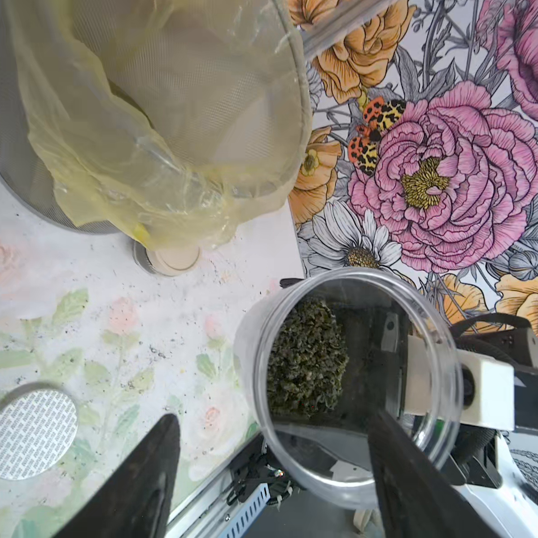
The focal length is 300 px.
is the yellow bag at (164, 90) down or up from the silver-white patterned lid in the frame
up

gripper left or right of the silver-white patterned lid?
right

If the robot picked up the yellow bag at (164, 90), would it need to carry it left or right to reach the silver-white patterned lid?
left

